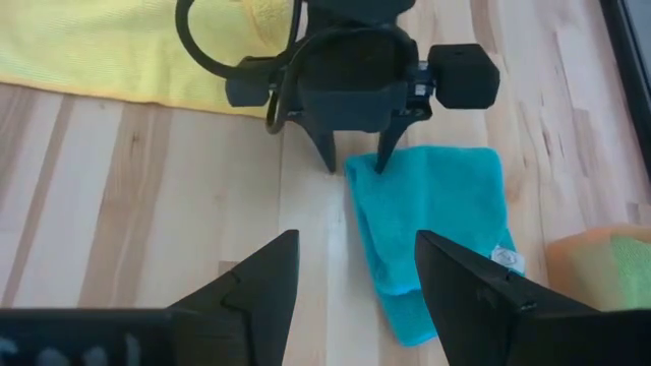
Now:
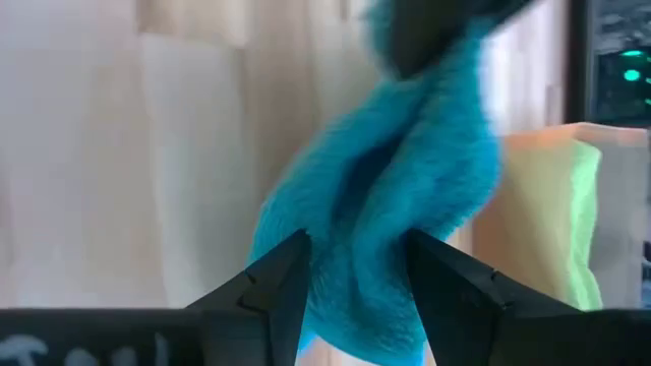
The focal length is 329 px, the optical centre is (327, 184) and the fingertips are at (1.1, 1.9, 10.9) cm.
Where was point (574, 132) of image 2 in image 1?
[633, 232]
